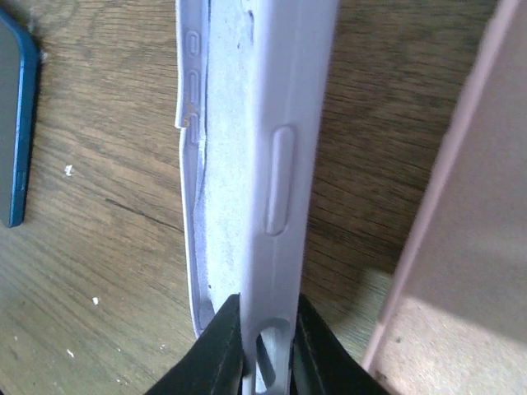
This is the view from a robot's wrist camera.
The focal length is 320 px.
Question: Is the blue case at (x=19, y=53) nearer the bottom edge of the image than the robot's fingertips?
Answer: no

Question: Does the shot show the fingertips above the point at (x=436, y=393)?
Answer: yes

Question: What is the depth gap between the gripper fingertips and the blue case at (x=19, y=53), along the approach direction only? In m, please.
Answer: 0.118 m

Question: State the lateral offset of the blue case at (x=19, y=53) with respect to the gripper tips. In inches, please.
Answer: 5.4 in left

